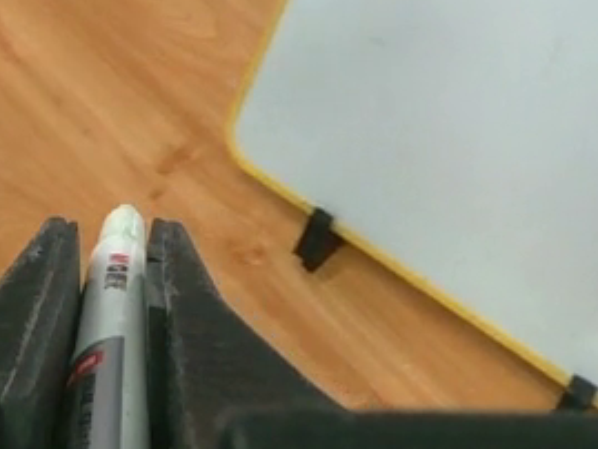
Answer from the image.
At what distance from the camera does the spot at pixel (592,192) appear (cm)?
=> 48.8 centimetres.
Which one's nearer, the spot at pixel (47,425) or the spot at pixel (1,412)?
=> The spot at pixel (1,412).
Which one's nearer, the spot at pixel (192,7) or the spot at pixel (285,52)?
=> The spot at pixel (285,52).
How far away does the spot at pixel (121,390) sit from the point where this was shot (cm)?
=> 10.4 centimetres.
